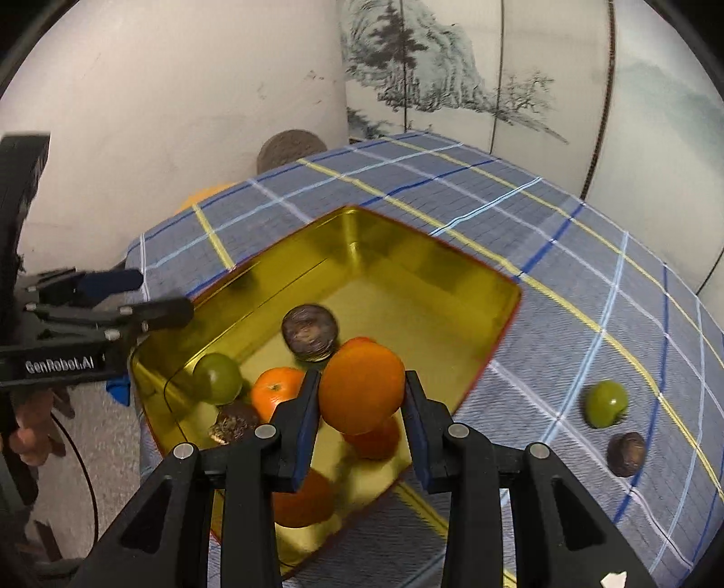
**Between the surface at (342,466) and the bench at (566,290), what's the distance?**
Best guess: 26.6cm.

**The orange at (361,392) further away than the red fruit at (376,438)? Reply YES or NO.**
NO.

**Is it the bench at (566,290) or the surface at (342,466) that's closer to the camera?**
Pretty sure it's the surface at (342,466).

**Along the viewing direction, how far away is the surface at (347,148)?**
51.4cm, roughly.

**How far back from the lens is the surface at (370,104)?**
126.5cm, roughly.

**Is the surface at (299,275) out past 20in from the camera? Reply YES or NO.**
NO.

